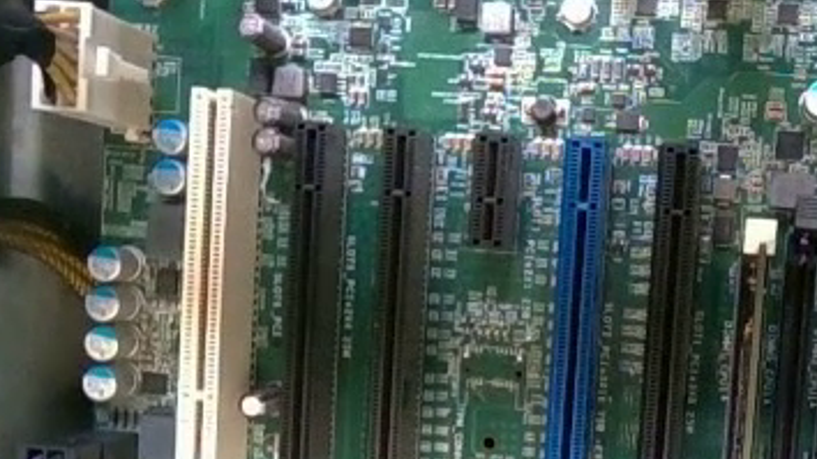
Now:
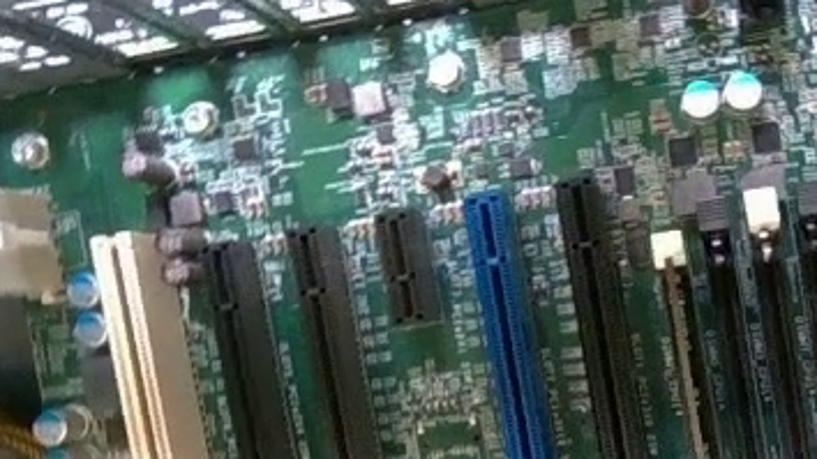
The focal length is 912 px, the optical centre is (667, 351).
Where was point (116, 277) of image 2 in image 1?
[208, 132]
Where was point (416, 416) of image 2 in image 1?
[466, 339]
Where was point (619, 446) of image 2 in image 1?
[662, 416]
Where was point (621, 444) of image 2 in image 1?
[664, 414]
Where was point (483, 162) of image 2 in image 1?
[592, 107]
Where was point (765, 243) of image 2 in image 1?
out of view
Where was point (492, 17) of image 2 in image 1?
out of view
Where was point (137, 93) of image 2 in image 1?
out of view
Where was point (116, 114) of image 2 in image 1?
out of view
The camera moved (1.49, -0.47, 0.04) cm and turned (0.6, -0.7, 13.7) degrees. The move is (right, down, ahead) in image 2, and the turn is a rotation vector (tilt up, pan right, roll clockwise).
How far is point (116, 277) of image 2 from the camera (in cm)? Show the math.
Same point in image 1: (208, 132)
Lens distortion: small
With the camera's turn undone = (208, 132) rotated by (-0.6, 0.7, -13.7) degrees = (185, 256)
Shift in x = 185 − 116 = 69 px
Pixels from centre = 185 − 667 = -482 px
Depth = (focal length × move right − pixels from centre × move ahead) / shift = (912 × 1.49 − (-482) × 0.04) / 69 = (1358.88 − (-19.28)) / 69 = 1378.16 / 69 = 20.0 cm
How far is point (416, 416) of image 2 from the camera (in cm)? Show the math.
Same point in image 1: (466, 339)
Lens distortion: small
With the camera's turn undone = (466, 339) rotated by (-0.6, 0.7, -13.7) degrees = (482, 395)
Shift in x = 482 − 416 = 66 px
Pixels from centre = 482 − 667 = -185 px
Depth = (focal length × move right − pixels from centre × move ahead) / shift = (912 × 1.49 − (-185) × 0.04) / 66 = (1358.88 − (-7.4)) / 66 = 1366.28 / 66 = 20.7 cm
